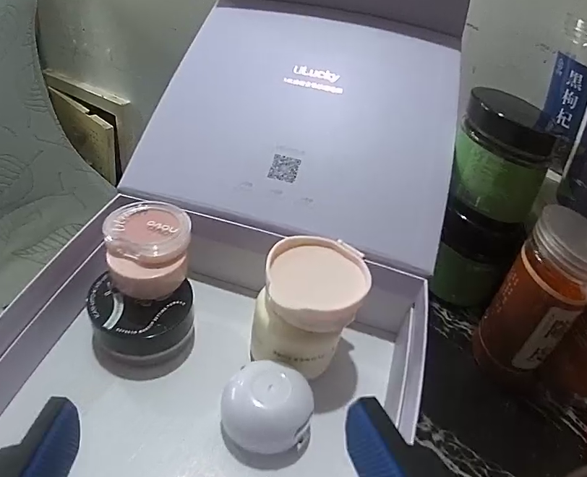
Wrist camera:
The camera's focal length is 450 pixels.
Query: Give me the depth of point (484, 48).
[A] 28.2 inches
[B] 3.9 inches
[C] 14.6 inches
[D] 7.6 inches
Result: [C]
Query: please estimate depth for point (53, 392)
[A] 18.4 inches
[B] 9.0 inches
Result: [B]
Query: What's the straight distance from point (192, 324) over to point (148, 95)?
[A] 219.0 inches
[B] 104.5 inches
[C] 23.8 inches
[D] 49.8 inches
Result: [C]
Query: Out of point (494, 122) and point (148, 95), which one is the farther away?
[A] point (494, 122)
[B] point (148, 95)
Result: [B]
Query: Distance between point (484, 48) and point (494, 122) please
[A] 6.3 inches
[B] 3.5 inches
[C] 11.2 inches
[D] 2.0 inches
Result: [A]
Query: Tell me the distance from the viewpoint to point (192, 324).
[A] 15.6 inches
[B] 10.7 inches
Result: [B]
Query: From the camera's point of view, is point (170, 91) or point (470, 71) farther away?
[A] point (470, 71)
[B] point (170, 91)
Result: [A]
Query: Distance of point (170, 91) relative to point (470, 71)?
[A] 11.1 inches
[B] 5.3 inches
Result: [A]
